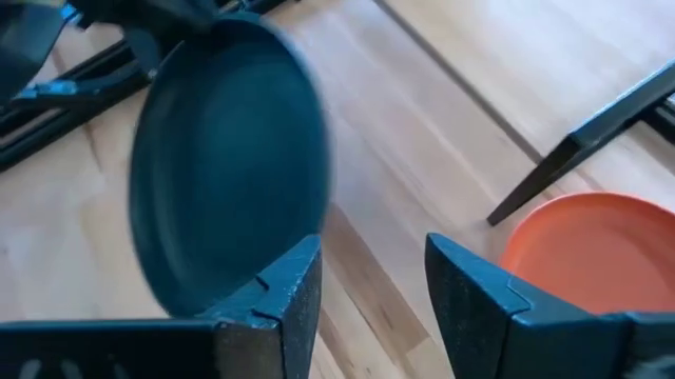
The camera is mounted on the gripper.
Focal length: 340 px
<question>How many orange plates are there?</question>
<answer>There is one orange plate.</answer>
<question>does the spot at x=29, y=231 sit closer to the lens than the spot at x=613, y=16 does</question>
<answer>nope</answer>
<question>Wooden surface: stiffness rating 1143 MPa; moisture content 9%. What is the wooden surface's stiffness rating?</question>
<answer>The wooden surface's stiffness rating is 1143 MPa.</answer>
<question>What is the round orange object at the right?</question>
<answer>Plate</answer>
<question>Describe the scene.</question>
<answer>Dark gripper jaws reach in from the bottom edge over a light wooden surface. A dark teal plate is tilted up on the left near some black equipment, and an orange plate lies on the right. Another dark, pointed arm or finger extends in from the right edge.</answer>
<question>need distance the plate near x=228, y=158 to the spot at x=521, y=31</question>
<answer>8.9 inches</answer>
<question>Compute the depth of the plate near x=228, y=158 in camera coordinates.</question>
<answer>8.9 inches</answer>
